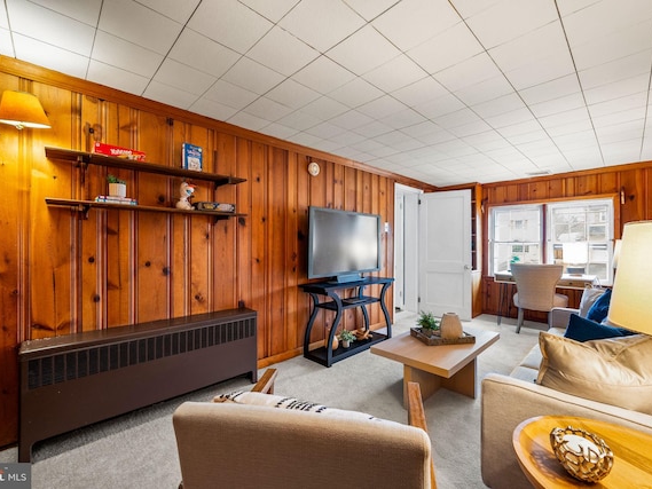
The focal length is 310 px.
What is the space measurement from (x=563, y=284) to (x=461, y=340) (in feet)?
9.83

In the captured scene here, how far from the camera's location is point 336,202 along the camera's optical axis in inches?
153

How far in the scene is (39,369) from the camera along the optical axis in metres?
1.72

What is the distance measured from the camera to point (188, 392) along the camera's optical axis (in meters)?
2.33

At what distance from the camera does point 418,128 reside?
293 centimetres

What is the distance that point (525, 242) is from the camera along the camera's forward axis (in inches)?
208

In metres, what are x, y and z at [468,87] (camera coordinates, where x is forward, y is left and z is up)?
(2.18, -1.00, 1.11)

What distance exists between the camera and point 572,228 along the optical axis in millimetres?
4894

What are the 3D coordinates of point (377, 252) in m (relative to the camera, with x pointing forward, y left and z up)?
(4.00, -0.67, -0.10)

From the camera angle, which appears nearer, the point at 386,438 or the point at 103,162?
the point at 386,438

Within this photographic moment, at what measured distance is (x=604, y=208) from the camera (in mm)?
4615

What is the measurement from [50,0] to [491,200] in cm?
588

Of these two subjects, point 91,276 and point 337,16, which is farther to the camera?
point 91,276

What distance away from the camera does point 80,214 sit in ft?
6.83

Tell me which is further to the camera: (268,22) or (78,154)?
(78,154)

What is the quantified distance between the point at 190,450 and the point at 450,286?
16.2 ft

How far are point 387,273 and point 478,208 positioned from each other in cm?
215

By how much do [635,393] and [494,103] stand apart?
2.07 metres

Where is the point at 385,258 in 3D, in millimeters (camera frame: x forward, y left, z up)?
(4685, -904, -210)

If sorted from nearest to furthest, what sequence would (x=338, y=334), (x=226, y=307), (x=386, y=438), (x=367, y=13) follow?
1. (x=386, y=438)
2. (x=367, y=13)
3. (x=226, y=307)
4. (x=338, y=334)

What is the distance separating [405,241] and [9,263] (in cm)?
522

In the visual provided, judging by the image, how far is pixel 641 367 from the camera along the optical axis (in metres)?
1.25

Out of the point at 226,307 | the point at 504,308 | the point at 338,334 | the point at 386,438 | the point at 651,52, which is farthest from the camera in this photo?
the point at 504,308
